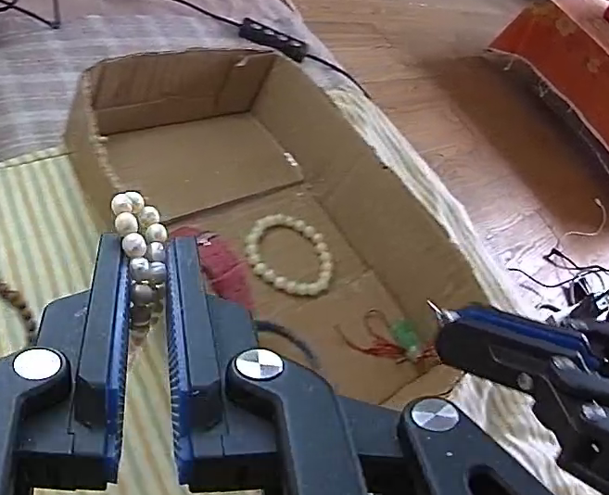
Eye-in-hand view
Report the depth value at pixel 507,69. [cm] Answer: approximately 168.3 centimetres
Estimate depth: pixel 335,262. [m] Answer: approximately 0.389 metres
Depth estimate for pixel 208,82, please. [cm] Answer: approximately 38.8 centimetres
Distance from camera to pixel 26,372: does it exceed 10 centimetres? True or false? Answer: false
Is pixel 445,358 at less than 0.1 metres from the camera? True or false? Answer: false
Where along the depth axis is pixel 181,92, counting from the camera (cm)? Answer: approximately 37.8 centimetres
